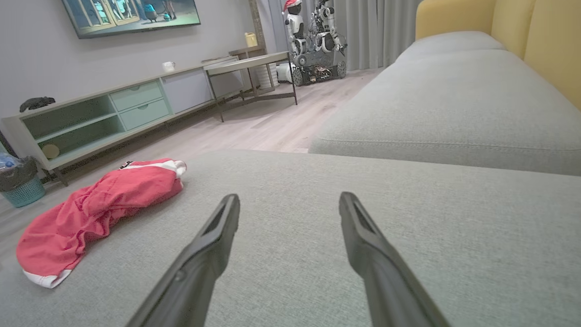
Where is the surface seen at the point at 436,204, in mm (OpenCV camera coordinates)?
(146, 41, 248)

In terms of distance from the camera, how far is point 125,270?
25.3 cm

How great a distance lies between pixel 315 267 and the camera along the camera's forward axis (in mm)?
203

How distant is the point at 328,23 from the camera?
3.123 meters

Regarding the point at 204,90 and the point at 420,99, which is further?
the point at 204,90

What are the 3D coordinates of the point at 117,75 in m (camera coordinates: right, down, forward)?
(-1.475, -0.753, 2.120)

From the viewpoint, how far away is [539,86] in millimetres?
608

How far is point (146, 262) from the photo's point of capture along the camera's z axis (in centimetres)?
25.6

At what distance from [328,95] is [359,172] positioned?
7.353 feet

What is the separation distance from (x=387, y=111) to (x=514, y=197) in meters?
0.389

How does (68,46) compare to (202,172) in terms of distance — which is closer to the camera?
(202,172)

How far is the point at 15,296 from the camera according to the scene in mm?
262

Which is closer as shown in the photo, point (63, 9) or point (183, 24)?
point (63, 9)

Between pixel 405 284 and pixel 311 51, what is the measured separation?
11.557 ft

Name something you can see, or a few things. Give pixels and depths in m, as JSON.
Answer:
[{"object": "garment", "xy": [97, 211], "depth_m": 0.312}, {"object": "low TV cabinet", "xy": [113, 115], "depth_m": 1.844}]

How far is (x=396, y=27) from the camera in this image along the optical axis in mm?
3167

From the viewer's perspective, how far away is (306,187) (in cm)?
32.6

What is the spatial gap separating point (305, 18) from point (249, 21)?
0.779 meters
